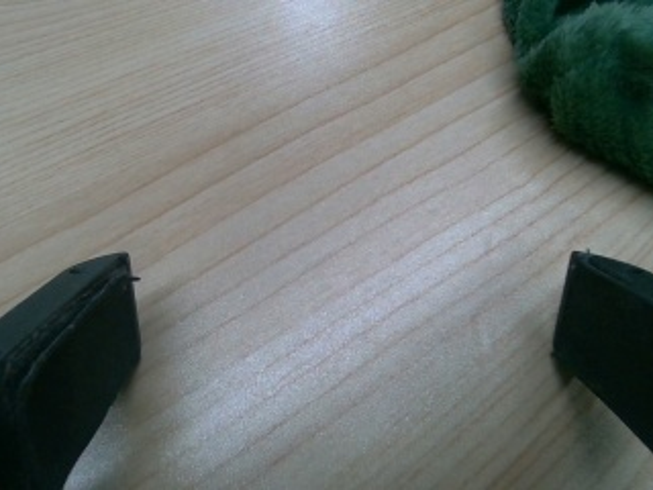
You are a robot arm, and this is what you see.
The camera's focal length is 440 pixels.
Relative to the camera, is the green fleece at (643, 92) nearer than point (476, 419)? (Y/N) N.
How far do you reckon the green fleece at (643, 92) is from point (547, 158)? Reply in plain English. Straight-line distance, the green fleece at (643, 92) to point (547, 158): 0.025 m.
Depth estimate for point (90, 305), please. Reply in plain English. Point (90, 305) appears at a camera distance of 0.067 m.
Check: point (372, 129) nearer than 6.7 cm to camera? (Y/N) N.
